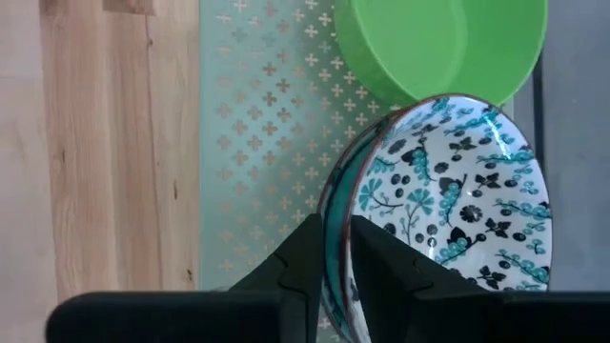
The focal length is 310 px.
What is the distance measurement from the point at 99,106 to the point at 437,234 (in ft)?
0.90

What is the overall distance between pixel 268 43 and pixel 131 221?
7.86 inches

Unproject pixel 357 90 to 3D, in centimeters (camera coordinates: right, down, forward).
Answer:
(3.0, -4.9, 18.0)

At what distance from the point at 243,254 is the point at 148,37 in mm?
224

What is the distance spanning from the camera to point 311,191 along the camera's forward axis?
0.17 metres

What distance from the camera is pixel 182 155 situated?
27.9 cm

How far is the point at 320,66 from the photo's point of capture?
17.3 cm

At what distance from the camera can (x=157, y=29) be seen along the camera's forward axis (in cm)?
27.2

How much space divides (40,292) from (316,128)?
10.21 inches

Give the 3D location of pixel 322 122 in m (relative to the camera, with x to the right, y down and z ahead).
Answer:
(0.009, -0.029, 0.173)

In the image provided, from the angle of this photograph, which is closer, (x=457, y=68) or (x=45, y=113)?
(x=457, y=68)

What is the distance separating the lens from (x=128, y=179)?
26.5 centimetres

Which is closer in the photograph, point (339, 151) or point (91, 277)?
point (339, 151)

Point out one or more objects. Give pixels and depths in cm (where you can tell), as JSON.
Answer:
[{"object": "white-and-blue mini bowl", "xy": [448, 204], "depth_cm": 15.1}, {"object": "pale green rack", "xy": [258, 143], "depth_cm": 16.1}, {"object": "green mini bowl", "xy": [429, 43]}]

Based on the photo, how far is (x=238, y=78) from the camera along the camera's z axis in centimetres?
15.8

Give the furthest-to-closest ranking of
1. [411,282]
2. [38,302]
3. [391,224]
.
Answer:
[38,302]
[391,224]
[411,282]

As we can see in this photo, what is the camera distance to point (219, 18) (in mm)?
155

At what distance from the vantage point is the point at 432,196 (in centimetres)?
15.0
